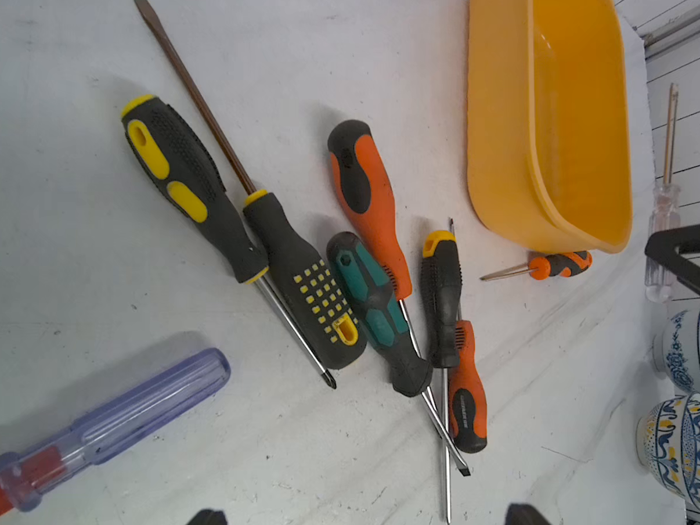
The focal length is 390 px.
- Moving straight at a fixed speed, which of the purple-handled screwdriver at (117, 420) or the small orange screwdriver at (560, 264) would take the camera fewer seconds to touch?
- The purple-handled screwdriver
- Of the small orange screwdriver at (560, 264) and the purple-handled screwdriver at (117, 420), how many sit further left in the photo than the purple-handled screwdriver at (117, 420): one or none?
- None
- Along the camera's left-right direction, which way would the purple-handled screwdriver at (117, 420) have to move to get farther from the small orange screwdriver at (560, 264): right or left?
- Left
